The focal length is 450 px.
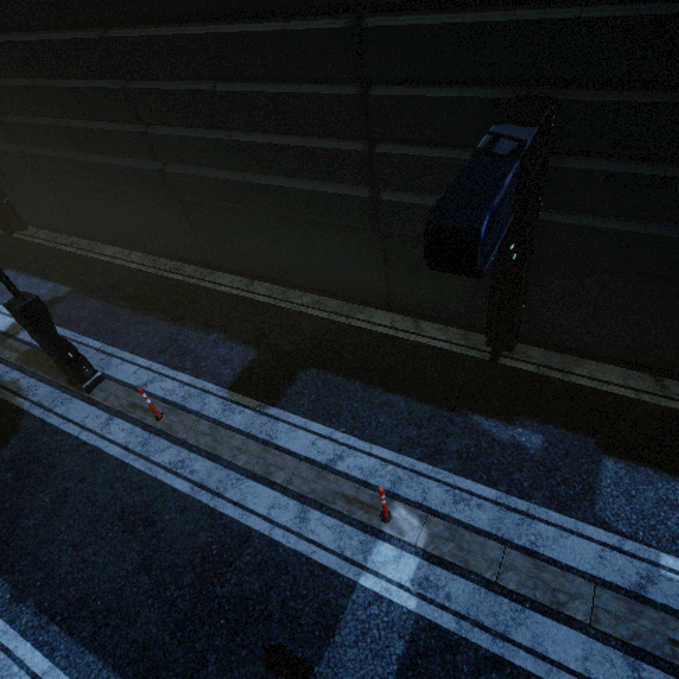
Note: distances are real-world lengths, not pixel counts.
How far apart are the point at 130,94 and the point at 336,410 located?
837 cm

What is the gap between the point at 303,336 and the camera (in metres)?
10.8

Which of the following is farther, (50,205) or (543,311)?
(50,205)

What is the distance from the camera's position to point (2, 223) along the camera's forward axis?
55.5ft

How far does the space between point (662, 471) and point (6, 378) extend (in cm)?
1413

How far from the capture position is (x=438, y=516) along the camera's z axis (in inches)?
282

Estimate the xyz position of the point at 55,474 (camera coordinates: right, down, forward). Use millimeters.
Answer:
(-5509, 2638, 9007)

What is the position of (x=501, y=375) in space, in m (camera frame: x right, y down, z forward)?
(3.34, 0.74, 8.96)

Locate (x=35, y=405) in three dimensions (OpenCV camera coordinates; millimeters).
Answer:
(-6846, 1487, 10510)

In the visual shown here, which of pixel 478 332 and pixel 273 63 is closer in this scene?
pixel 273 63

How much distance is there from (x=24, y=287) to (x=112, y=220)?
3317 mm

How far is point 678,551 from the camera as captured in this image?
6168 mm

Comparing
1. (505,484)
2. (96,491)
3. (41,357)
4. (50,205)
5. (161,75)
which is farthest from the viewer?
(50,205)

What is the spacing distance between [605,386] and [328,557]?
6.04 meters

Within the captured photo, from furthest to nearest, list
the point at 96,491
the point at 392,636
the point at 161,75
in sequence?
the point at 161,75
the point at 96,491
the point at 392,636

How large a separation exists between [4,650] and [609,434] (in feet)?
33.4

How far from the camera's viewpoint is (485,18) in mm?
5995

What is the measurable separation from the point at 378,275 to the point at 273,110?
4027 millimetres

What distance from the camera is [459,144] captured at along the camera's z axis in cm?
734

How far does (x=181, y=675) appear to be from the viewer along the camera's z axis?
620 centimetres

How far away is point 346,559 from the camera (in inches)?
272

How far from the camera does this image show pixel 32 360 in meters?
11.7
